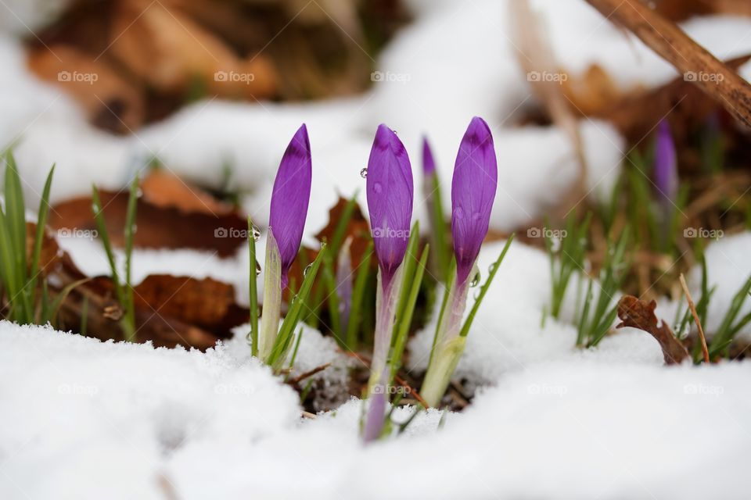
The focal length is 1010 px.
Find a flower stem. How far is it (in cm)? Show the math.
Location: (380, 355)
Edge pixels: (372, 440), (391, 276)
Size in pixels = √((391 − 372)² + (440 − 276)²) = 165 px
Real size ≈ 3.8 cm
Depth = focal length × real size ÷ size in pixels = 1010 × 3.8 ÷ 165 = 23.3 cm
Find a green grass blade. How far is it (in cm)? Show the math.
Location: (40, 230)
Edge pixels: (32, 302), (52, 165)
Size in pixels = √((52 − 32)² + (302 − 165)²) = 138 px
Real size ≈ 3.6 cm
Depth = focal length × real size ÷ size in pixels = 1010 × 3.6 ÷ 138 = 26.3 cm
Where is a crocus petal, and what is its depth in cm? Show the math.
Location: (472, 194)
Edge pixels: (462, 282), (481, 118)
Size in pixels = √((481 − 462)² + (282 − 118)²) = 165 px
Real size ≈ 3.7 cm
Depth = focal length × real size ÷ size in pixels = 1010 × 3.7 ÷ 165 = 22.6 cm
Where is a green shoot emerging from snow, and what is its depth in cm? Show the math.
Location: (116, 278)
Edge pixels: (129, 341), (134, 178)
Size in pixels = √((134 − 129)² + (341 − 178)²) = 163 px
Real size ≈ 4.4 cm
Depth = focal length × real size ÷ size in pixels = 1010 × 4.4 ÷ 163 = 27.3 cm
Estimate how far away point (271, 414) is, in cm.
21.7
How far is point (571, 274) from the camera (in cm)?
28.4
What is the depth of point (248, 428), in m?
0.212
